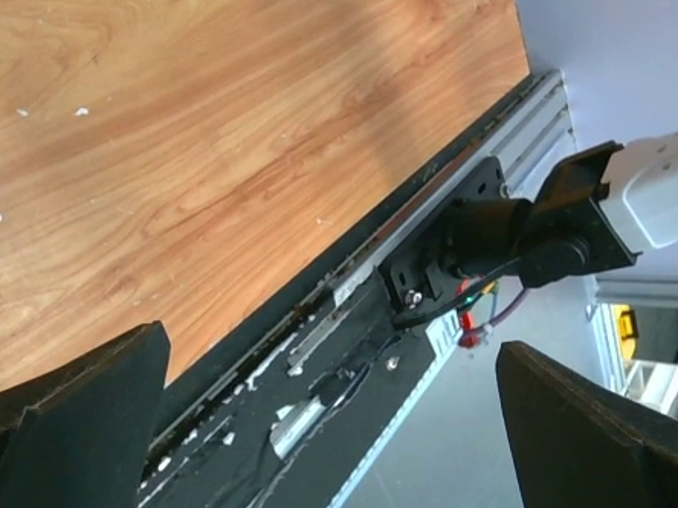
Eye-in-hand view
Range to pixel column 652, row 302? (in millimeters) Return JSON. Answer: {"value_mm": 752}
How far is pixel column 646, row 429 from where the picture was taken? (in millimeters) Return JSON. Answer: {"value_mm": 88}
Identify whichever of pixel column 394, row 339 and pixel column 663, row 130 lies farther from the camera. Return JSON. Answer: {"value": "pixel column 663, row 130"}
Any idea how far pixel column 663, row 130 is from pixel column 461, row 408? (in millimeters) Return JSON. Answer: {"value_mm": 408}
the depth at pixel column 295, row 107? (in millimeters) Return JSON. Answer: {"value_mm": 375}
